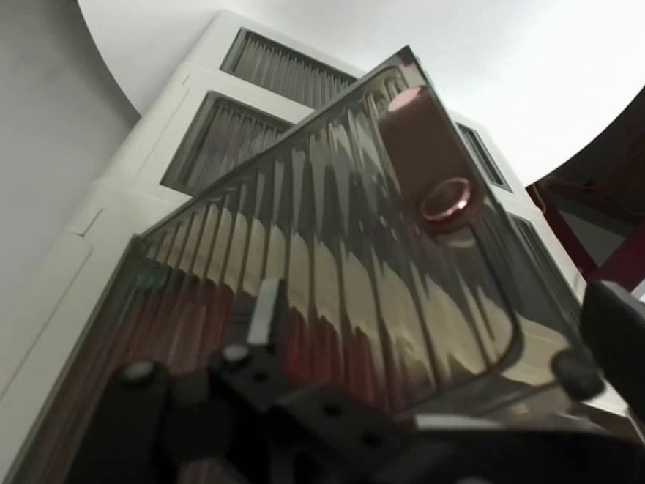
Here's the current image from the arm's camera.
Question: How far off is pixel 110,64 from pixel 184,453?
A: 47.3 cm
B: 150.0 cm
C: 84.3 cm
Answer: C: 84.3 cm

Question: Pixel 488,482 or pixel 184,453: which one is nearer the camera?
A: pixel 184,453
B: pixel 488,482
Answer: B: pixel 488,482

Question: Estimate, in the real 3D scene, the distance from pixel 452,466 to pixel 634,28.
A: 84.4 cm
B: 40.8 cm
Answer: A: 84.4 cm

